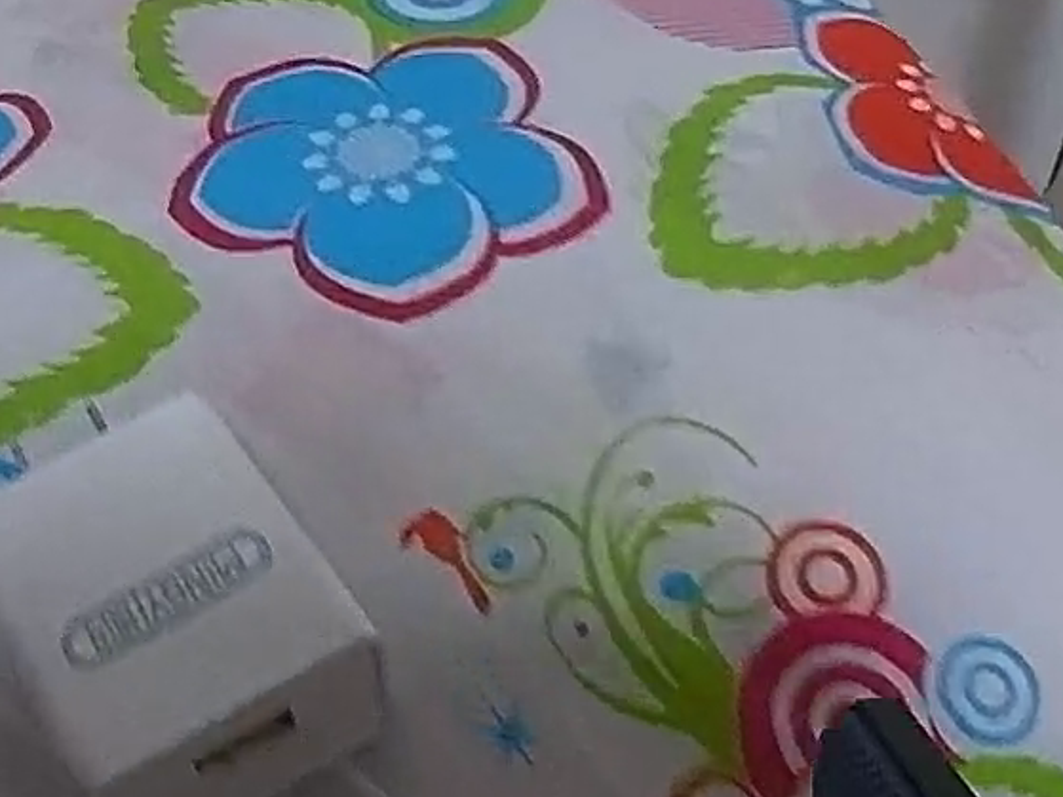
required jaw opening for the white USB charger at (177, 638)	3.8 centimetres.
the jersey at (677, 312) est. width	No jersey visible.
